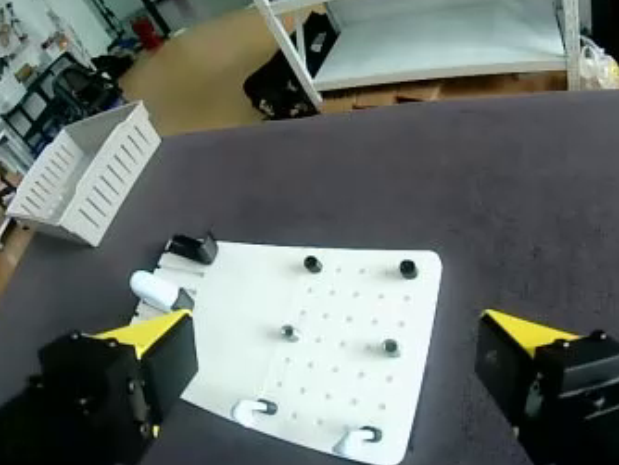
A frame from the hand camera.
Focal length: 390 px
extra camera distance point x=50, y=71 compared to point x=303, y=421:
254.0 cm
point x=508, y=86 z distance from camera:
133.2 cm
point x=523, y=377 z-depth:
7.4 cm
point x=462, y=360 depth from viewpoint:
23.7 cm
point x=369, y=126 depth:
40.6 cm
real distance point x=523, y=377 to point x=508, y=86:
157.8 cm
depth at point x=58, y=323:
46.5 cm
